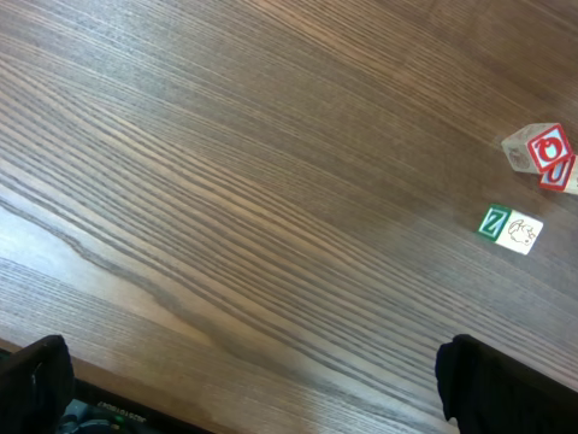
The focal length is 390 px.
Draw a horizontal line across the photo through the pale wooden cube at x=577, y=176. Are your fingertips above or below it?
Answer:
In the photo, the fingertips are below the pale wooden cube at x=577, y=176.
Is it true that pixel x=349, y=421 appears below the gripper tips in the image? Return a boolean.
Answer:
True.
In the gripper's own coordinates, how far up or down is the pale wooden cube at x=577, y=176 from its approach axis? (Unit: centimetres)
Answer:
Shift 3.3 centimeters down.
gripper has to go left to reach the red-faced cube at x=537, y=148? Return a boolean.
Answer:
false
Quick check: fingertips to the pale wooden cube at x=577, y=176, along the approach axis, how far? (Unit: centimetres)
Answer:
That'd be 21.9 centimeters.
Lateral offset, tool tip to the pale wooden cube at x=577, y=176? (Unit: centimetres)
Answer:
Close to 25.0 centimeters to the right.
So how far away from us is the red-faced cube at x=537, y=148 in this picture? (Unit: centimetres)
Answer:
The depth is 30.1 centimeters.
